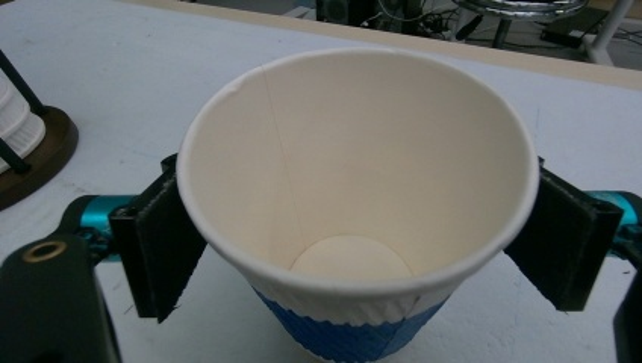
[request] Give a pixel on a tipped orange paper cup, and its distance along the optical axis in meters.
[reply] tipped orange paper cup not visible
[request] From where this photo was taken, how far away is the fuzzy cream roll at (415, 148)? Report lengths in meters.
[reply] fuzzy cream roll not found
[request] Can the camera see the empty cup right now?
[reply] yes
